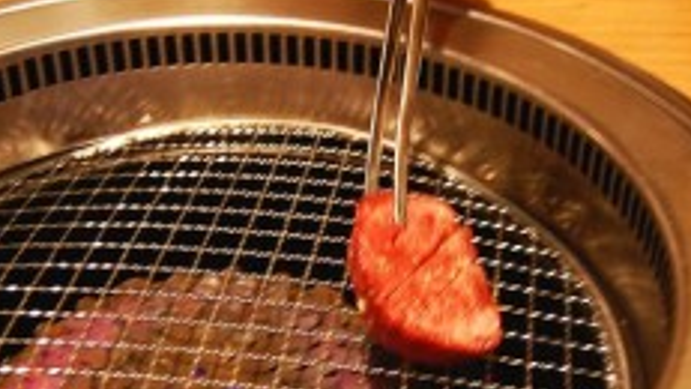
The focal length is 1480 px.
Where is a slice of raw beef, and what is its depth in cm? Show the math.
Position in the image: (423, 282)
Endpoints: (369, 195), (468, 357)
Apparent span = sqrt((468 - 369)^2 + (357 - 195)^2) = 190 px
Actual span ≈ 6.6 cm
Distance from the camera = focal length * actual span / apparent span = 1480 * 6.6 / 190 = 51.4 cm
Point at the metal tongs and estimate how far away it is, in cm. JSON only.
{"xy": [408, 13], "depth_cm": 58.6}
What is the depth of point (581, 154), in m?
0.565
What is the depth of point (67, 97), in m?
0.623
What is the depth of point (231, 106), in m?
0.639
